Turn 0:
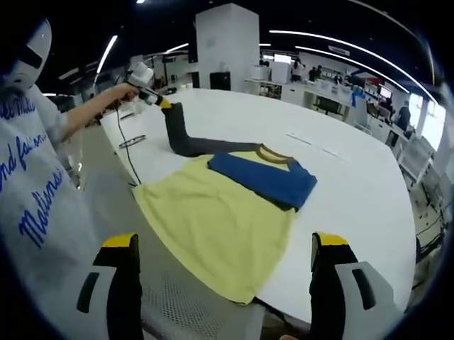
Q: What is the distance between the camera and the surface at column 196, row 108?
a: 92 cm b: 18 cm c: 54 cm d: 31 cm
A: a
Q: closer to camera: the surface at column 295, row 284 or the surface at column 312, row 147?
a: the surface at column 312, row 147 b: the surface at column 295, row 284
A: b
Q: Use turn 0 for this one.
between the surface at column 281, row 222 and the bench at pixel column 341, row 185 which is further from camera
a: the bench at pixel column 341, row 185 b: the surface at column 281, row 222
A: a
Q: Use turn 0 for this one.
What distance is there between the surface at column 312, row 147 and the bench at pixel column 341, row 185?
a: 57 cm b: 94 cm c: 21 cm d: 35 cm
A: c
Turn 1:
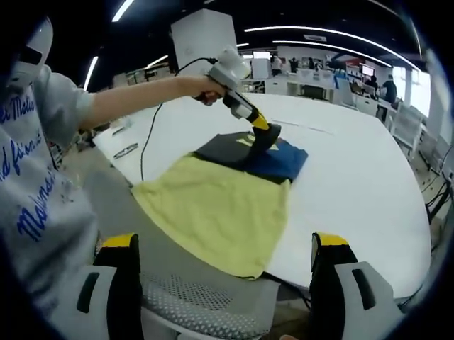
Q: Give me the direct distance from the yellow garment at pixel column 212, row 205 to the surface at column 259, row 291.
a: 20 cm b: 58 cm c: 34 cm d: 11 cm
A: a
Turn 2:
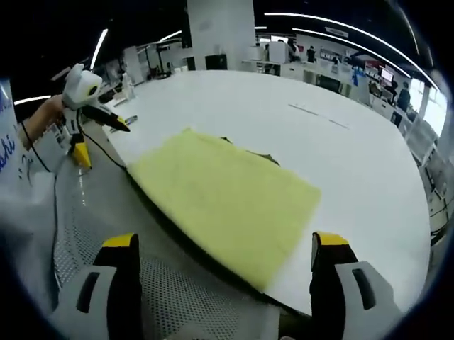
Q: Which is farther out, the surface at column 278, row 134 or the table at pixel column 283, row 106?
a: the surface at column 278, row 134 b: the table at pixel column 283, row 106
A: b
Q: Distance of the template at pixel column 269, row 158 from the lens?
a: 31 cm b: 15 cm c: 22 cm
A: a
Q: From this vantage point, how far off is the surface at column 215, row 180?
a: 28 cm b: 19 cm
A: a
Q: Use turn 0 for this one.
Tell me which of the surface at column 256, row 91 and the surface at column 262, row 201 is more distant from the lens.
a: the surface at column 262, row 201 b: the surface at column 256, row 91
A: b
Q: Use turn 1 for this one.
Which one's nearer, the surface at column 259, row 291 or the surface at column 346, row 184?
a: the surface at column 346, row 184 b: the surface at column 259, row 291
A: b
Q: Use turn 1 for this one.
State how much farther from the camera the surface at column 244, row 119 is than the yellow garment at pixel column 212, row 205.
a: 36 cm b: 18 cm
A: a
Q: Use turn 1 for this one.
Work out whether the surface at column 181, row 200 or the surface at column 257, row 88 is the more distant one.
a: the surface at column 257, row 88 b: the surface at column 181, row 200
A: a
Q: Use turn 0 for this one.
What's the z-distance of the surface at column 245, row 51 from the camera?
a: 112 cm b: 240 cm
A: b
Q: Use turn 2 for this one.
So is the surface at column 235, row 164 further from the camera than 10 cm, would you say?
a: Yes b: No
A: a
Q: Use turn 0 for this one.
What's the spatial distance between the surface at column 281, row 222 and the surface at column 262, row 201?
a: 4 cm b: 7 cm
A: b
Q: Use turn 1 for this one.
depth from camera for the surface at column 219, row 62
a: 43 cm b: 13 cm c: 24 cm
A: c
